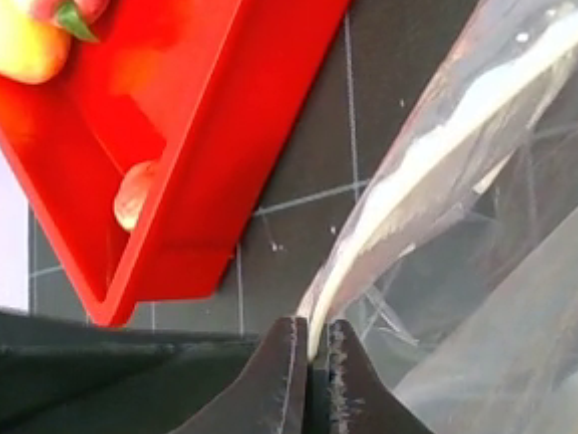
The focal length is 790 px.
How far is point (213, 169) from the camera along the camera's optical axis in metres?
0.43

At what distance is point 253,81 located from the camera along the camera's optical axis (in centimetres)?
40.8

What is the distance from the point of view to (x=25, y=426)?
0.565 ft

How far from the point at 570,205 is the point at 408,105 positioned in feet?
0.34

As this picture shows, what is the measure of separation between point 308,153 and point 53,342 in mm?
290

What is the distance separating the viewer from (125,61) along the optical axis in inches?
24.09

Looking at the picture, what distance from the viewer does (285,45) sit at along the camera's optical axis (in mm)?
407

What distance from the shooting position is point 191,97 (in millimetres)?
394

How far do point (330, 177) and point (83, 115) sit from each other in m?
0.30

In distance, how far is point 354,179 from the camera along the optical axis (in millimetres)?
413

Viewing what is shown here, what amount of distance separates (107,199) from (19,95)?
0.16 meters

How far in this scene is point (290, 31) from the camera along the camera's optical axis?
1.322 feet

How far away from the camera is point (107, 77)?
63.3 centimetres

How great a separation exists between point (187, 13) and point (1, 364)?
425 millimetres

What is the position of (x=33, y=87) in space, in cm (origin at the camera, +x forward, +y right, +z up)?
(67.9, -21.6, 10.9)

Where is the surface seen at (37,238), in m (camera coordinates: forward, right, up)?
(0.728, -0.229, -0.020)

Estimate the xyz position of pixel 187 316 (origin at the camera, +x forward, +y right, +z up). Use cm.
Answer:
(52.3, -6.7, -6.6)

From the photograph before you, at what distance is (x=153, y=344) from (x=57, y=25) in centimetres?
49.3
